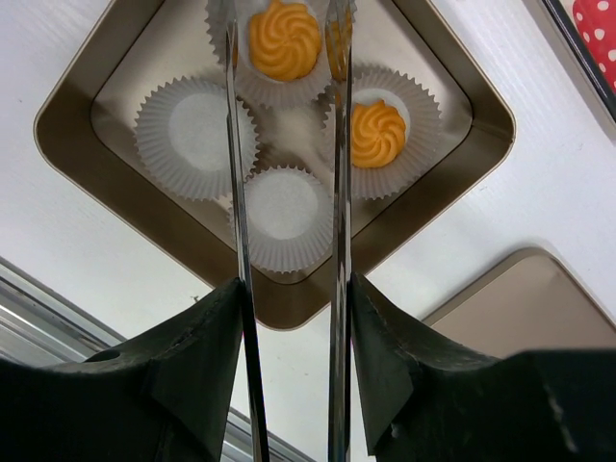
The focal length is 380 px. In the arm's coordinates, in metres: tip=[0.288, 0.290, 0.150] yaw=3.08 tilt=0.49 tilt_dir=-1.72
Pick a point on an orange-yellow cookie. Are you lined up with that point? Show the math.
Orange-yellow cookie: at (285, 36)
Where the gripper would land: (294, 197)
Offset right in the picture: about -0.003 m
Offset up in the picture: about 0.097 m
Picture right, in the arm's axes = (cos(yaw), sin(yaw)) = (cos(3.08), sin(3.08)) = (-0.998, 0.062)
Picture up, in the arm's axes = (-sin(yaw), cos(yaw)) = (-0.062, -0.998)
Move = offset right * picture right + offset up * picture up = -0.003 * (-0.998, 0.062) + 0.097 * (-0.062, -0.998) = (-0.003, -0.097) m
New position = tip + move = (0.288, 0.290) + (-0.003, -0.097) = (0.285, 0.193) m
Distance to move = sqrt((-0.003)^2 + (-0.097)^2) = 0.097 m
Lined up (within 0.02 m)? 0.097 >= 0.02, so no
